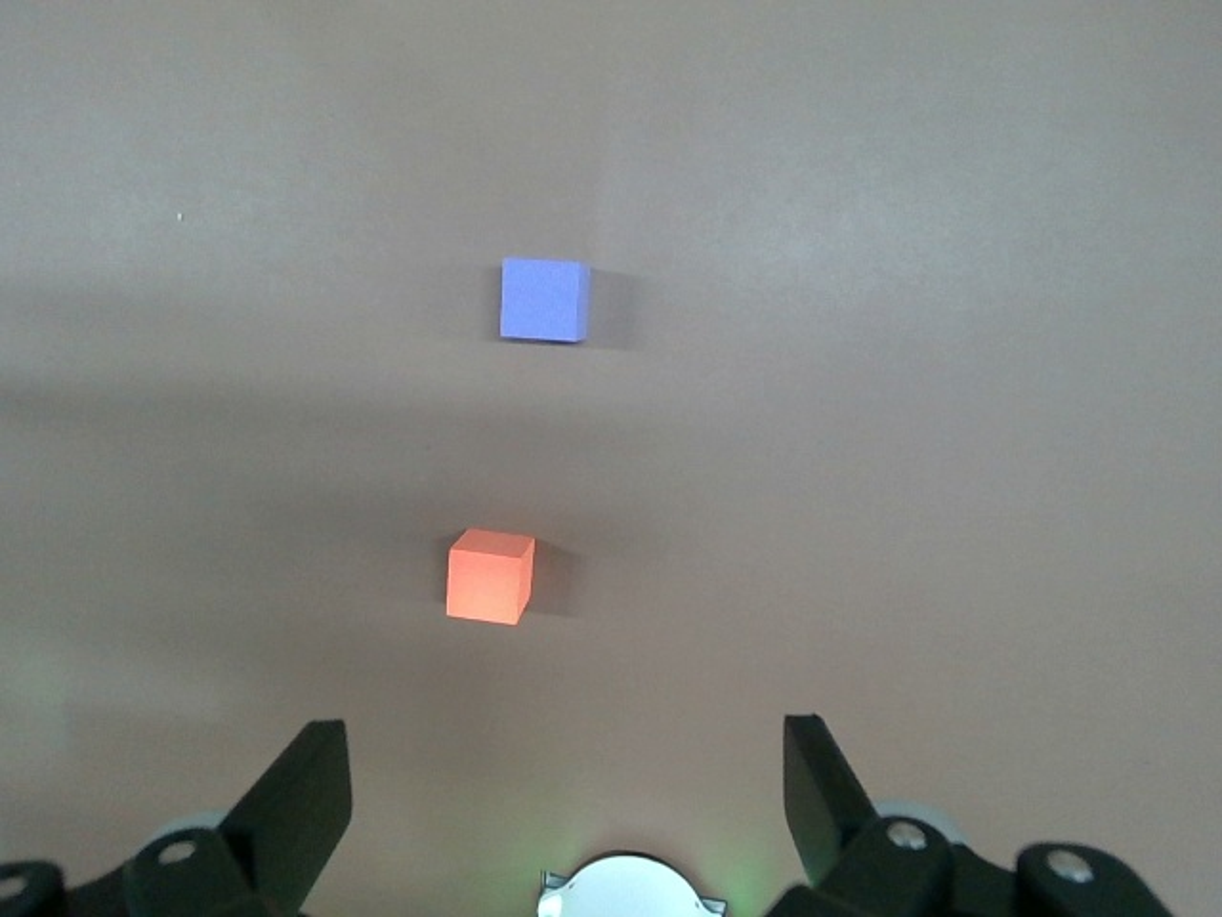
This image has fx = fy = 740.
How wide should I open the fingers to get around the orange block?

7.0 cm

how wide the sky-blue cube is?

6.5 cm

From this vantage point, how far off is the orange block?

61.9 cm

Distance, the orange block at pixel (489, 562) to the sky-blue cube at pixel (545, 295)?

22.4 cm

